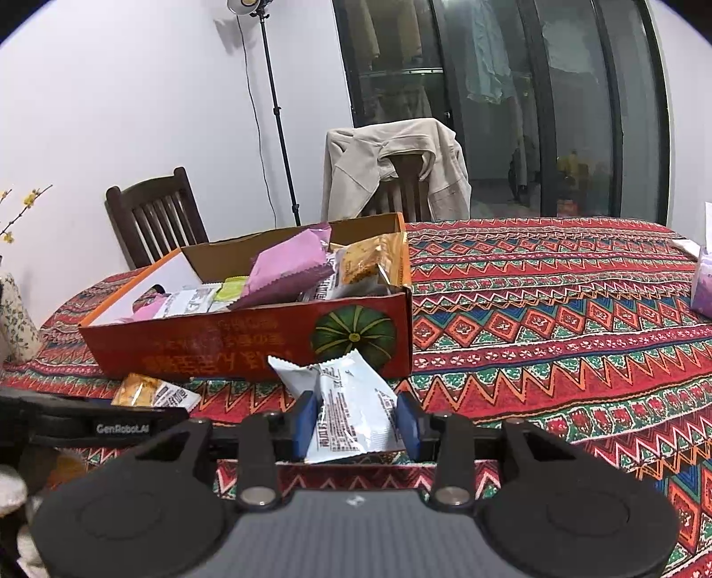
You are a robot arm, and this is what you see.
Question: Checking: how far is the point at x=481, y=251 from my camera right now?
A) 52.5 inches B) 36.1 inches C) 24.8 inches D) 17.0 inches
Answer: D)

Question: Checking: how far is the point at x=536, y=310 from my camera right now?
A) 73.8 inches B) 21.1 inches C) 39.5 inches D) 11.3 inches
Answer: D)

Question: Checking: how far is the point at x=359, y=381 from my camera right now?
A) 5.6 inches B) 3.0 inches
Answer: A)

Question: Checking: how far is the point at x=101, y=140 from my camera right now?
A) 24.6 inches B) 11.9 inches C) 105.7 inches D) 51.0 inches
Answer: A)

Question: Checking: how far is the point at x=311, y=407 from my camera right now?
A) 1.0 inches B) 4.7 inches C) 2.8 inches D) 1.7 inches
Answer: B)

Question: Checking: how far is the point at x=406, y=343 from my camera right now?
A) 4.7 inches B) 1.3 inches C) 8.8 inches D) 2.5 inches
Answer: C)

